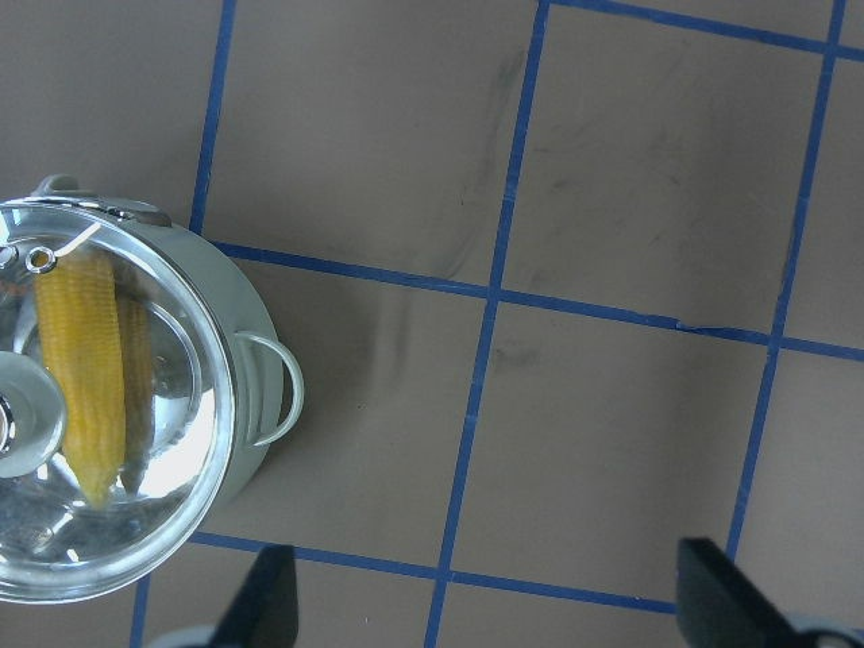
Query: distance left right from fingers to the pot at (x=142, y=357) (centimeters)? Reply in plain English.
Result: 22.0 centimetres to the left to line up with the pot.
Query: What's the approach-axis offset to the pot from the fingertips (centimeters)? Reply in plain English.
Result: 28.4 centimetres ahead.
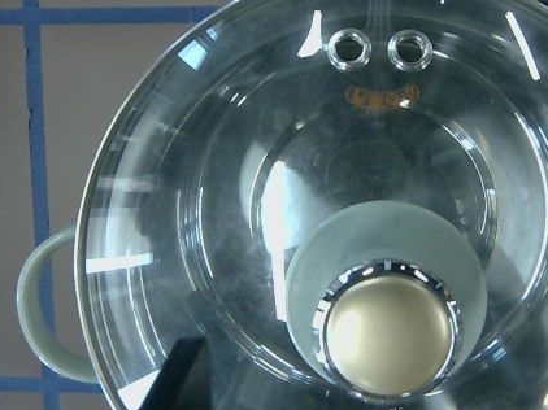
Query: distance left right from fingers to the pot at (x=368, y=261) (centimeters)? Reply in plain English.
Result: 0.4 centimetres to the left to line up with the pot.
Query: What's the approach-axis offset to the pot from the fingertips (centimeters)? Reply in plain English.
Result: 3.0 centimetres ahead.
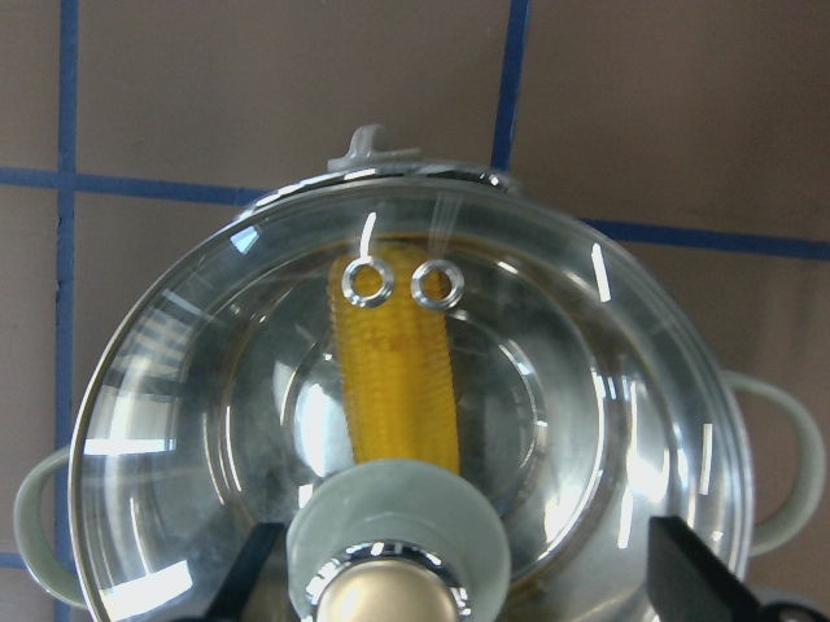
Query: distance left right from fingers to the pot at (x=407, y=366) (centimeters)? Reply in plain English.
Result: 1.6 centimetres to the left to line up with the pot.
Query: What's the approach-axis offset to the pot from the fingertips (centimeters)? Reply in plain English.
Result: 8.6 centimetres ahead.
